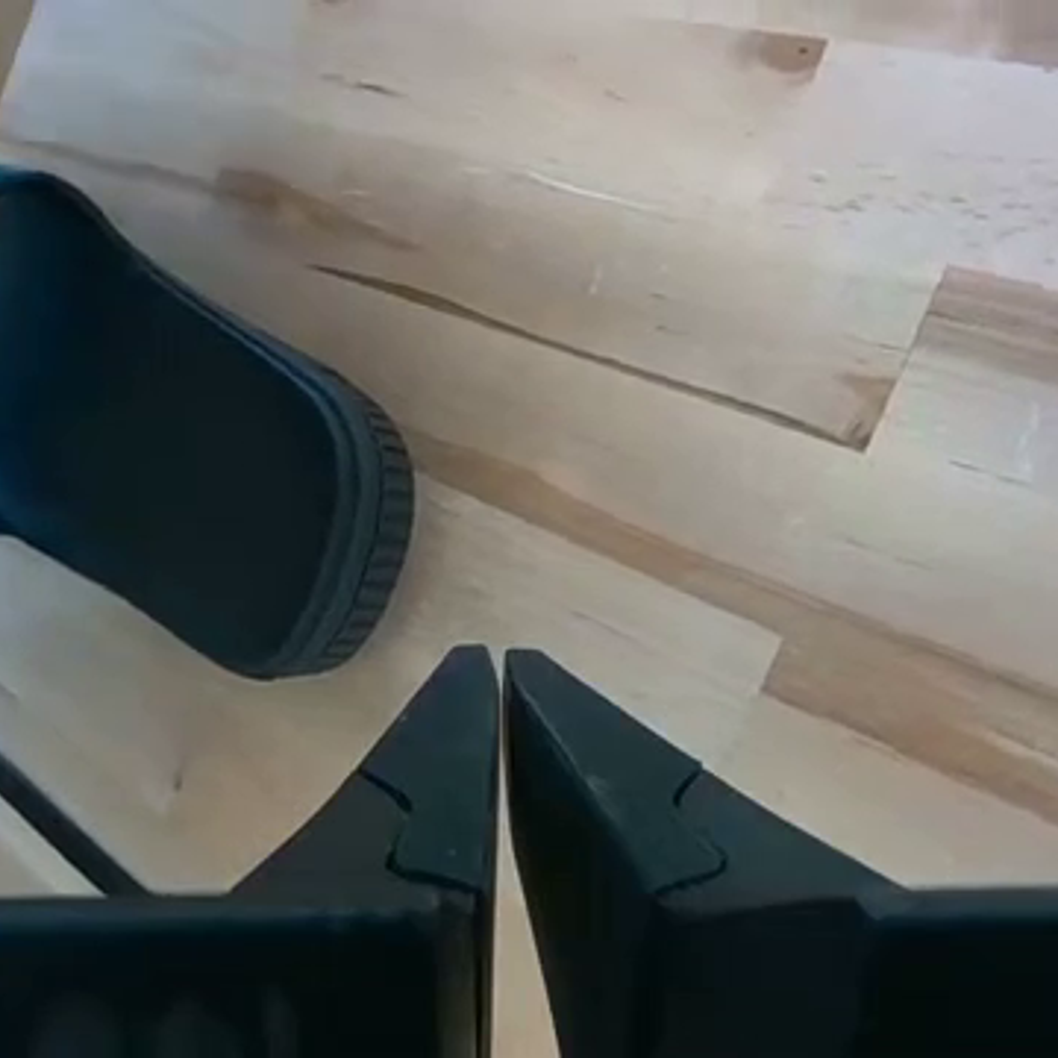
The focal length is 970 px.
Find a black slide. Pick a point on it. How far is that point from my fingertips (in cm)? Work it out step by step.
Where the fingertips would meet: pixel (523, 692), depth ≈ 10.9 cm
Black slide: pixel (142, 439), depth ≈ 27.6 cm
Forward = object depth − fingertip depth = 27.6 − 10.9 = 16.7 cm
Right of the fingertips ≈ -9.3 cm
Down from the fingertips ≈ -4.4 cm
Distance = √(forward² + right² + down²) = √(16.7² + (-9.3)² + (-4.4)²) = 19.6 cm
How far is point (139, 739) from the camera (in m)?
0.307
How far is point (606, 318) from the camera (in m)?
0.242
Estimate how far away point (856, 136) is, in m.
0.217
